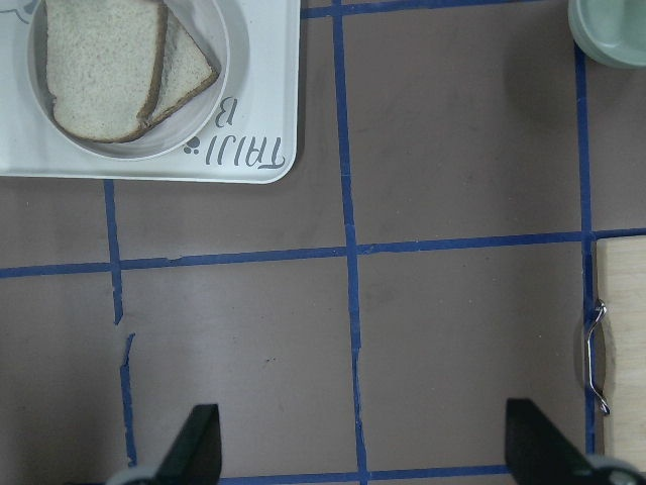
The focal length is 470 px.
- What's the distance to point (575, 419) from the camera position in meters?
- 0.480 m
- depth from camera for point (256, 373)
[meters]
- 0.485 m
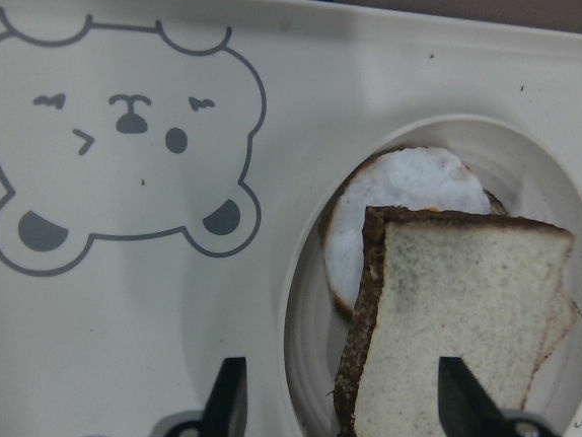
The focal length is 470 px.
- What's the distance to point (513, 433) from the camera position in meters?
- 0.106 m
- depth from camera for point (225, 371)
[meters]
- 0.136 m
